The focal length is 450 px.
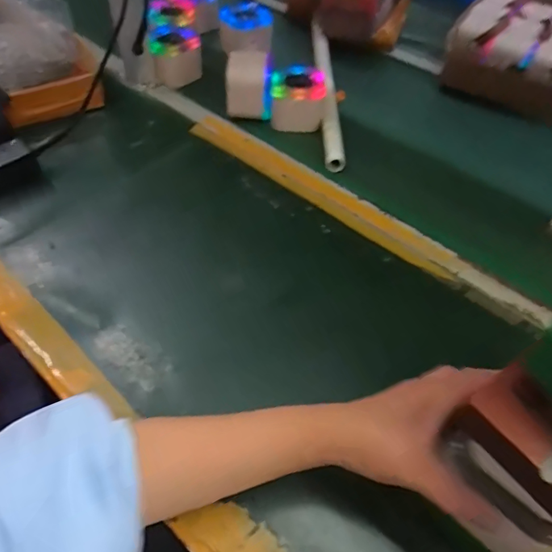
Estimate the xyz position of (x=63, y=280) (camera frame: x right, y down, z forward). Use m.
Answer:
(-0.249, 0.006, 0.523)

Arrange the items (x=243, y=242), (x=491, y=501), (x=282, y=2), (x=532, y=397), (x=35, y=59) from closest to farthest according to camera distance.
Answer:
(x=532, y=397)
(x=491, y=501)
(x=243, y=242)
(x=35, y=59)
(x=282, y=2)

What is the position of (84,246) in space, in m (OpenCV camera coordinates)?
(-0.239, -0.037, 0.557)

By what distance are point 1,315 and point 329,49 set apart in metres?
0.807

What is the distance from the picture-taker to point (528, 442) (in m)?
0.238

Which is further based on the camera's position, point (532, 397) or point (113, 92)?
point (113, 92)

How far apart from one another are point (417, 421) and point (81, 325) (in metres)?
0.362

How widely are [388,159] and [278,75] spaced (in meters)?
0.235

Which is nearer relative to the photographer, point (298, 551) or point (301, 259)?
point (298, 551)

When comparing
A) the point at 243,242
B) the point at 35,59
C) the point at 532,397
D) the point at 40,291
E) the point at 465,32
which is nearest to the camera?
the point at 532,397

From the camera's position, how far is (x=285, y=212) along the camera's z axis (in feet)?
1.976

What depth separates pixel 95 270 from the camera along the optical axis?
1.759ft

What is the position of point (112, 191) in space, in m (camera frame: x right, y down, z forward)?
(-0.230, -0.118, 0.625)

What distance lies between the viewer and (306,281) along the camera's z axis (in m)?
0.554

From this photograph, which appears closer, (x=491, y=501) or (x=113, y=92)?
(x=491, y=501)

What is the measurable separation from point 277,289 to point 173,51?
50.2 cm

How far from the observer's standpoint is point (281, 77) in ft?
2.356

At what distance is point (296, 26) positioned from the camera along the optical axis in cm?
107.5

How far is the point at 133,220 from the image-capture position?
1.938 feet

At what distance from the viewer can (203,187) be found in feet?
2.052

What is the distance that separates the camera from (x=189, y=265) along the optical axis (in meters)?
0.555

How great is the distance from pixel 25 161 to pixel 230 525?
526 mm

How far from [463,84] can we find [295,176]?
43.0 cm
